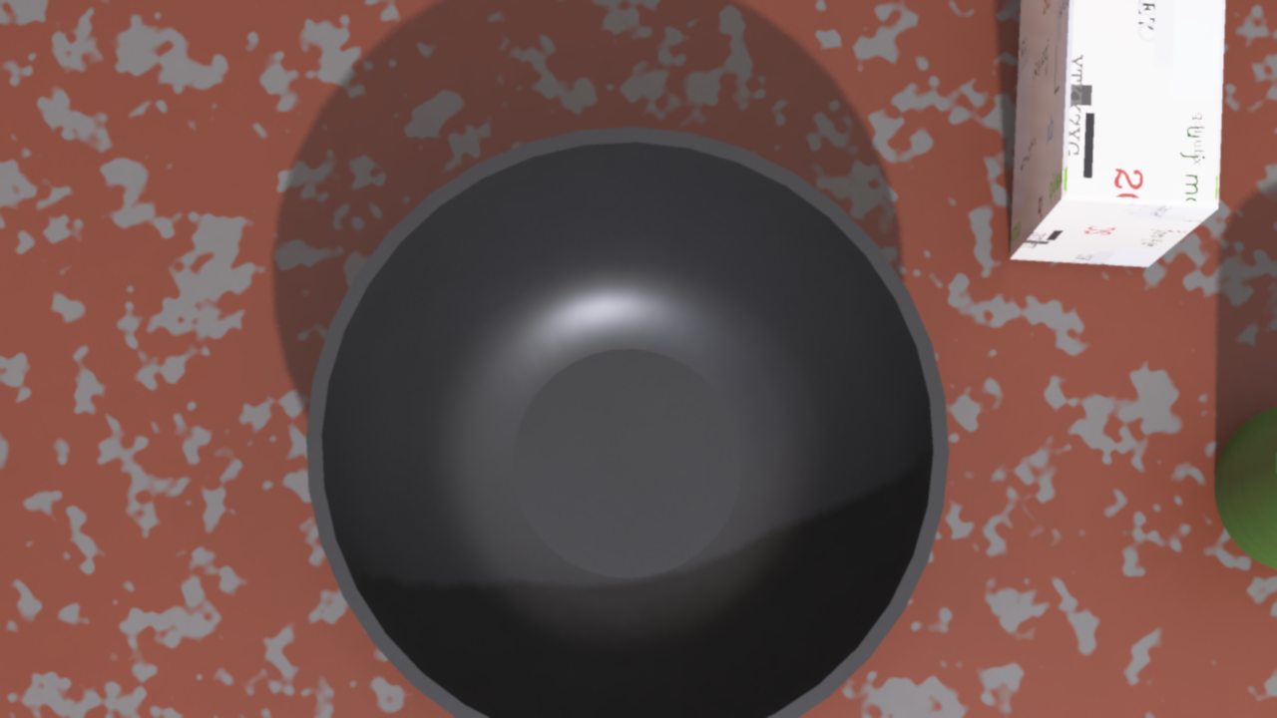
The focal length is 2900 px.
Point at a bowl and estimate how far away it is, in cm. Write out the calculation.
Location: (628, 436)
Edge pixels: (307, 422), (946, 422)
Span in the image = 946 - 307 = 639 px
Real span: about 12.2 cm
Depth = focal length * real span / span in the image = 2900 * 12.2 / 639 = 55.4 cm
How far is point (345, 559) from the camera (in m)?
0.55
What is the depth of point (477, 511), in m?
0.60
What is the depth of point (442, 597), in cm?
58.3
